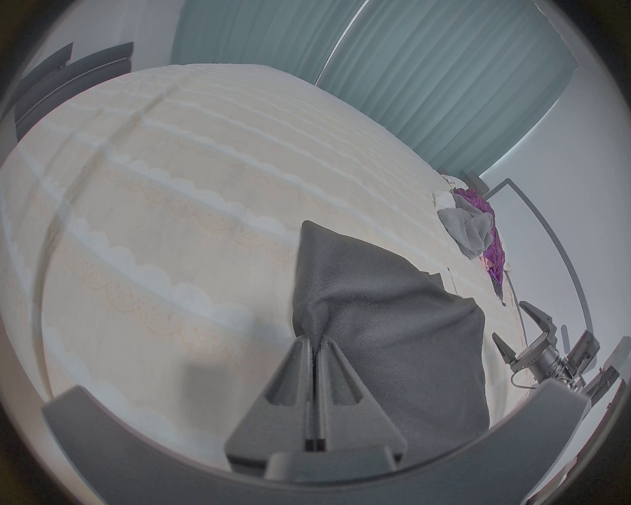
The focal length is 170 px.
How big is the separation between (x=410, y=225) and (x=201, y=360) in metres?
0.31

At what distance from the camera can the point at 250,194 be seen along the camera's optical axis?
145 millimetres

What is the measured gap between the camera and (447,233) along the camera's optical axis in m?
0.36

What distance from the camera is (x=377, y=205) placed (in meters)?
0.24

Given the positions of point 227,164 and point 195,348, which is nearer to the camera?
point 195,348

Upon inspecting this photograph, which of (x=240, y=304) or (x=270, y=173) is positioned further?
(x=270, y=173)

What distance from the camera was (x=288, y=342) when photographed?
0.10 metres

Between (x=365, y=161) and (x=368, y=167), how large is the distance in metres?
0.02

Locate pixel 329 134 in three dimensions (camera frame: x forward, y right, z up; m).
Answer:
(0.319, 0.032, 0.253)

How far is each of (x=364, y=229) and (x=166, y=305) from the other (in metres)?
0.20

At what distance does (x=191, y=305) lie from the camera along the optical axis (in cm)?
8.4

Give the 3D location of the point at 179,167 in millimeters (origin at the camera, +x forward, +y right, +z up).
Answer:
(122, -127, 80)

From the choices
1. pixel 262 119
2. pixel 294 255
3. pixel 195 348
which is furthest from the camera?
pixel 262 119

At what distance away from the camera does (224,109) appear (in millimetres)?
205

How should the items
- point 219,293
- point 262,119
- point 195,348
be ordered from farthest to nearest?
point 262,119
point 219,293
point 195,348

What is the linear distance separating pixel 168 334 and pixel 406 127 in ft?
5.62

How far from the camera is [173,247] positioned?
9.4 cm

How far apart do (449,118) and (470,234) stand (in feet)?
4.48

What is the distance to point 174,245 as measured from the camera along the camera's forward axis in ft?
0.31

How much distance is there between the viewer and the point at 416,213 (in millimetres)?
313

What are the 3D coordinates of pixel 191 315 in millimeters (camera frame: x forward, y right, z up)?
(81, -71, -36)

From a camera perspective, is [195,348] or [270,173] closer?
[195,348]

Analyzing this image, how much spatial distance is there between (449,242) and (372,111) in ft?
4.37
